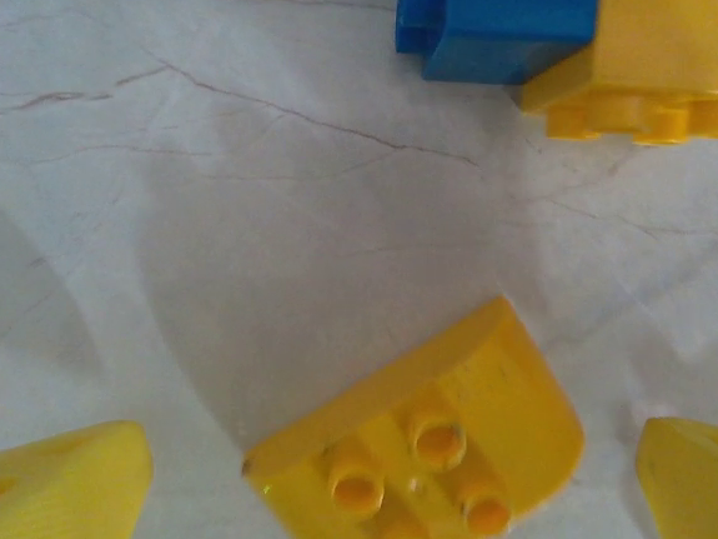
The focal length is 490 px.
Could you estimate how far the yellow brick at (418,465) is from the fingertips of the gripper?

0.009 metres.

